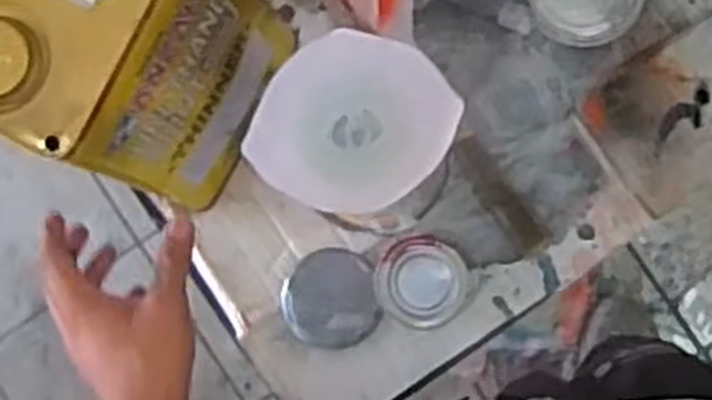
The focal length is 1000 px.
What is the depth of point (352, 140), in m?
0.65
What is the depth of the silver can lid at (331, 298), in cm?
78.1
